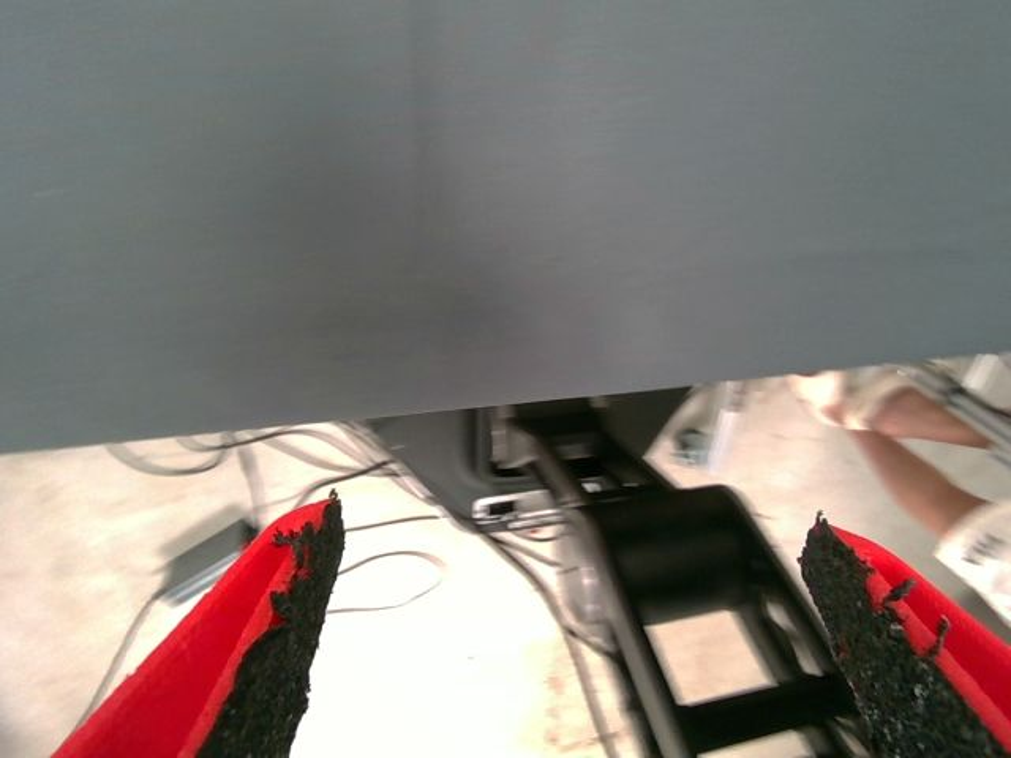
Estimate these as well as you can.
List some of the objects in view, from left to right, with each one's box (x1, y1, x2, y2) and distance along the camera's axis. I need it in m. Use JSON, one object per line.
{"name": "gray flat panel", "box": [0, 0, 1011, 450], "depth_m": 0.198}
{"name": "black power adapter", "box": [161, 520, 257, 605], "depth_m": 1.363}
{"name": "black metal frame", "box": [512, 404, 858, 756], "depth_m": 0.561}

